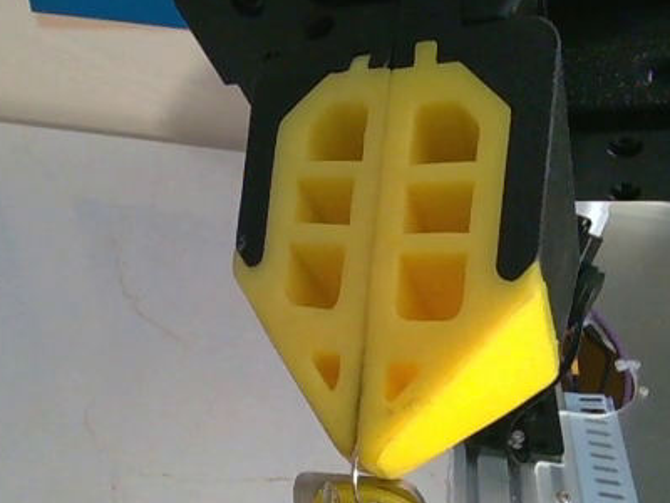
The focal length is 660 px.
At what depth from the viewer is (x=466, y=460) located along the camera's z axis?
464 millimetres

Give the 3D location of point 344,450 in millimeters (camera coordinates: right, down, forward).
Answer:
(1, 30, 98)

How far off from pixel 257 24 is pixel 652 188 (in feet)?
0.296

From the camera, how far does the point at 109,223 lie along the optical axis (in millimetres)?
657

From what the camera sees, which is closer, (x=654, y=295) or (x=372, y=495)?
(x=372, y=495)

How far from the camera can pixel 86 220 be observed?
0.659 meters

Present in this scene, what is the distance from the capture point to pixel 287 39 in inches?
5.29

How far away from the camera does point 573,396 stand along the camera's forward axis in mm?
518

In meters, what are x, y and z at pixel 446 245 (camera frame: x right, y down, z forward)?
(0.016, -0.001, 0.098)

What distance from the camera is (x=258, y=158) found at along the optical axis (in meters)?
0.115

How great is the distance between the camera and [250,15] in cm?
13.3

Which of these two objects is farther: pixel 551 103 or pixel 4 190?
pixel 4 190

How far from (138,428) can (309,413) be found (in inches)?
4.91

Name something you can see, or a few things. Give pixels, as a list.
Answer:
- keyring [355, 483]

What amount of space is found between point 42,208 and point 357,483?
0.648 metres

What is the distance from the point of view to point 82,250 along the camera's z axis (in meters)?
0.620

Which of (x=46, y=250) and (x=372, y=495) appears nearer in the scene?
(x=372, y=495)
